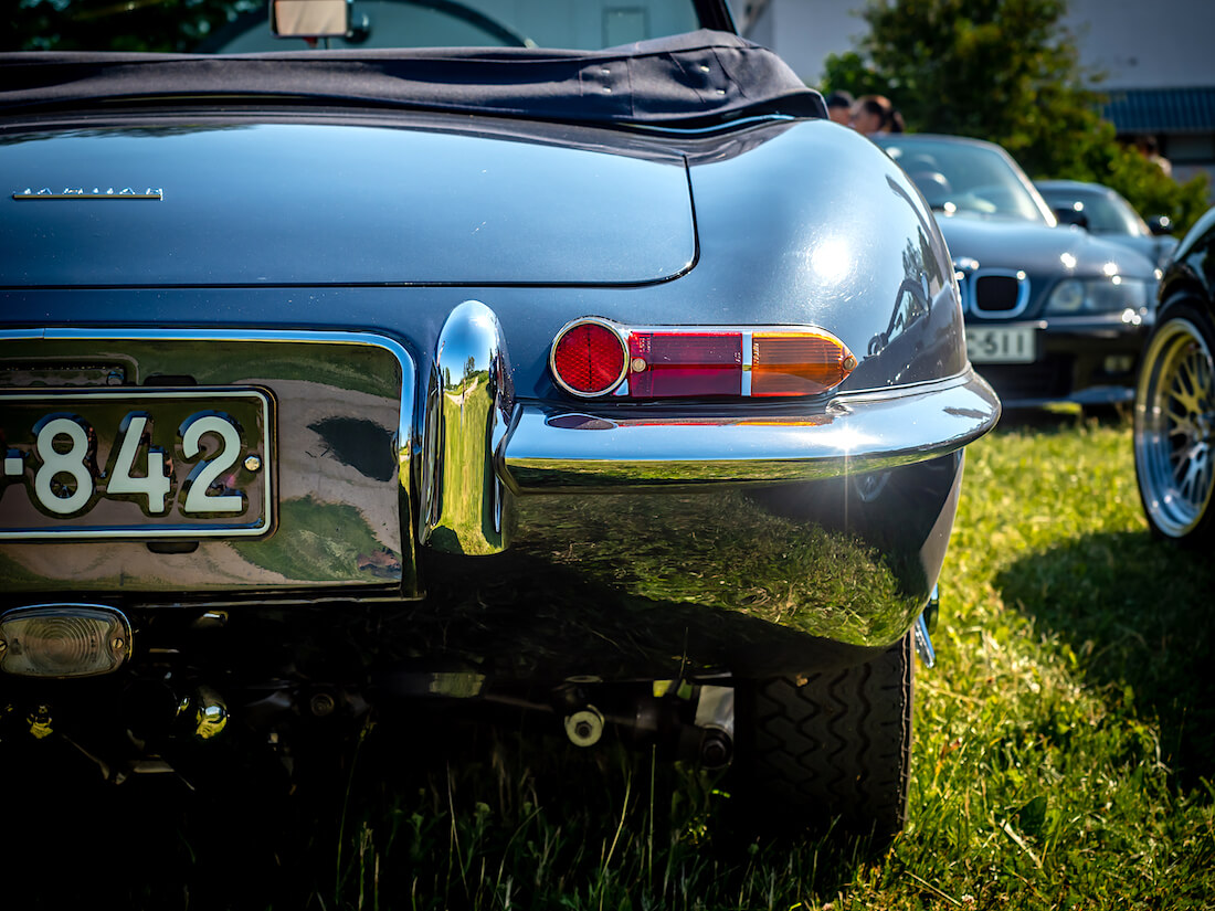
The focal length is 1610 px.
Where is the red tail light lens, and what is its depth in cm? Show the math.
Pixel: (697, 361)
Opposite edges: (549, 359), (855, 363)
Span in the image = √((855 - 549)² + (363 - 359)²) = 306 px
True span ≈ 25.9 cm
Distance from the camera = focal length · true span / span in the image = 1610 · 25.9 / 306 = 136.3 cm
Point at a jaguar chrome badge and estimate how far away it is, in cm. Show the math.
Pixel: (90, 193)
Opposite edges: (12, 194), (162, 193)
Span in the image = √((162 - 12)² + (194 - 193)²) = 150 px
True span ≈ 13.4 cm
Distance from the camera = focal length · true span / span in the image = 1610 · 13.4 / 150 = 143.8 cm
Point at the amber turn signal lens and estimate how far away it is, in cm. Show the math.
Pixel: (799, 363)
Opposite edges: (751, 366), (855, 360)
Span in the image = √((855 - 751)² + (366 - 360)²) = 104 px
True span ≈ 9.0 cm
Distance from the camera = focal length · true span / span in the image = 1610 · 9.0 / 104 = 139.3 cm
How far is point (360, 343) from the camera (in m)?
1.362
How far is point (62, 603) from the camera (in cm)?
136.4
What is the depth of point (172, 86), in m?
1.676
